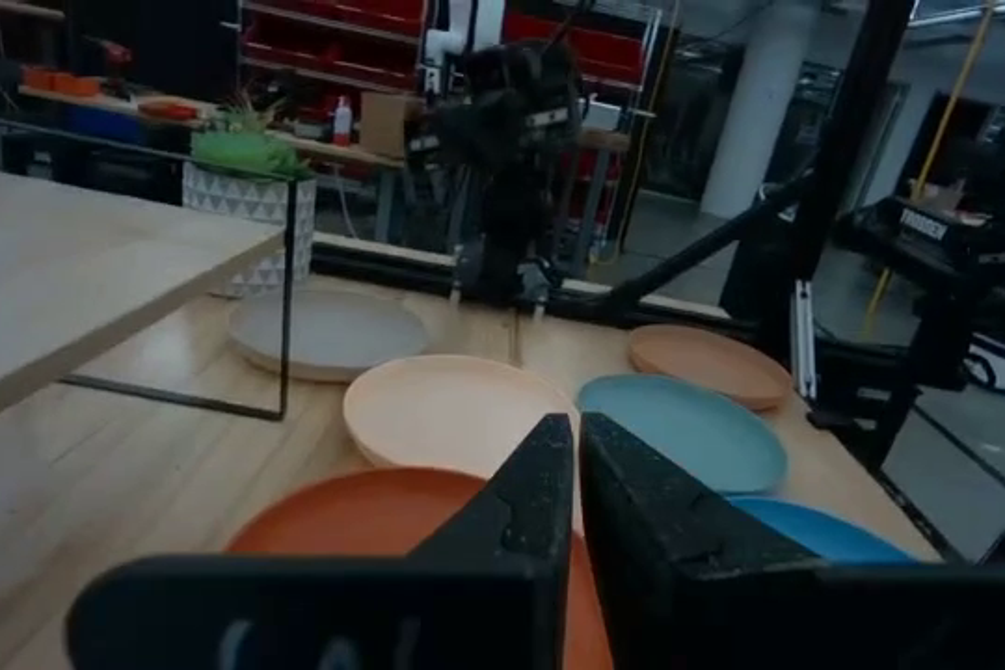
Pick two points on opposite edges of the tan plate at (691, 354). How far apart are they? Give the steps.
Physical span ~ 19.1 cm
Opposite edges: (632, 336), (790, 391)
Apparent span = sqrt((790 - 632)**2 + (391 - 336)**2) = 167 px
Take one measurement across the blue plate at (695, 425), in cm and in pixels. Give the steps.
Physical span ~ 18.0 cm
Opposite edges: (609, 376), (781, 481)
Apparent span = sqrt((781 - 609)**2 + (481 - 376)**2) = 202 px
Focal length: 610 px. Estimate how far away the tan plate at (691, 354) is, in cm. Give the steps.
Distance from the camera = focal length * physical span / apparent span = 610 * 19.1 / 167 = 69.8 cm
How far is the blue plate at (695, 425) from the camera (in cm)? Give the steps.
Distance from the camera = focal length * physical span / apparent span = 610 * 18.0 / 202 = 54.4 cm
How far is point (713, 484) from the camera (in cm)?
47.3
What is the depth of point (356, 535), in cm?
33.9
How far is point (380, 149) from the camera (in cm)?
251.5
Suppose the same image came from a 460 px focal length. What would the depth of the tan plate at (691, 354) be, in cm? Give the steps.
Distance from the camera = focal length * physical span / apparent span = 460 * 19.1 / 167 = 52.6 cm
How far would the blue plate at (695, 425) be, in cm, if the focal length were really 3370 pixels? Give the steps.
Distance from the camera = focal length * physical span / apparent span = 3370 * 18.0 / 202 = 300.3 cm
